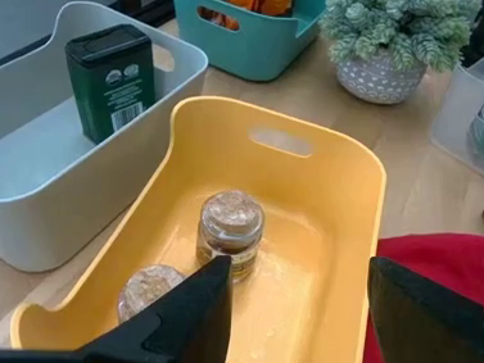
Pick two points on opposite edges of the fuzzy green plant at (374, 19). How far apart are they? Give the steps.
Actual size ≈ 13.8 cm
Opposite edges: (321, 19), (473, 19)
Size in pixels = 473 - 321 = 152 px
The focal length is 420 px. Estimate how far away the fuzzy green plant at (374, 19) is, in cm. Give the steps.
Distance from the camera = focal length * actual size / size in pixels = 420 * 13.8 / 152 = 38.1 cm
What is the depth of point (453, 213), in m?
0.359
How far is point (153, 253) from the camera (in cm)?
27.9
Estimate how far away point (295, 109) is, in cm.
42.3
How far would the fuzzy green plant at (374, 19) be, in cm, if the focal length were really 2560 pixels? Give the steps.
Distance from the camera = focal length * actual size / size in pixels = 2560 * 13.8 / 152 = 232.4 cm
